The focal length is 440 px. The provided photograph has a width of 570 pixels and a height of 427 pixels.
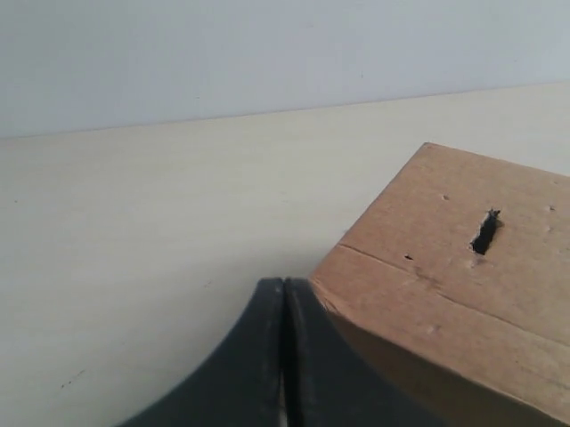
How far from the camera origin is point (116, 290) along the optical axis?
0.38m

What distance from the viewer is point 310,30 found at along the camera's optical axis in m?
0.61

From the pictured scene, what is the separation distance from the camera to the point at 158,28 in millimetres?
575

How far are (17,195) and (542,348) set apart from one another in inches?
20.85

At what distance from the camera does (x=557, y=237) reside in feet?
0.78

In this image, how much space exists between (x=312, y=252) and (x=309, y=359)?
0.33m

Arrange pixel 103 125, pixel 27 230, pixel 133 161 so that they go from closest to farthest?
1. pixel 27 230
2. pixel 133 161
3. pixel 103 125

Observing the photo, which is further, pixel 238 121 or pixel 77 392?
pixel 238 121

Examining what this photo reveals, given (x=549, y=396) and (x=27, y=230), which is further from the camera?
(x=27, y=230)

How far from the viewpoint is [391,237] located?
0.792 feet

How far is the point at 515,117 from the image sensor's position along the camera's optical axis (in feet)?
2.00

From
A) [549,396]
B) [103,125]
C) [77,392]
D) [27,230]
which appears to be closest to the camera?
[549,396]

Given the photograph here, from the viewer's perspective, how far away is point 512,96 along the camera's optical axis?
0.67m

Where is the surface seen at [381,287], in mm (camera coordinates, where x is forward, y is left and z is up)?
(210, -47, -45)

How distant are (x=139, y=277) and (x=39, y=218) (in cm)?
16.2

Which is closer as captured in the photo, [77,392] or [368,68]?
[77,392]

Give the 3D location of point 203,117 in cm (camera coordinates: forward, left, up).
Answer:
(65.9, 12.0, 11.4)

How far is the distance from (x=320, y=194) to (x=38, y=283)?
0.28 meters

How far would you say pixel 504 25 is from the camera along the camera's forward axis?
642 millimetres

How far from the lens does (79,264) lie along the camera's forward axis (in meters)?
0.41

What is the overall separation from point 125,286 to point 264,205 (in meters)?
0.16

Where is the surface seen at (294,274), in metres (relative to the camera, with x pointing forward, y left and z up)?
(0.383, -0.010, -0.071)

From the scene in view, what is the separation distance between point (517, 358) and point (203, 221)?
327 mm
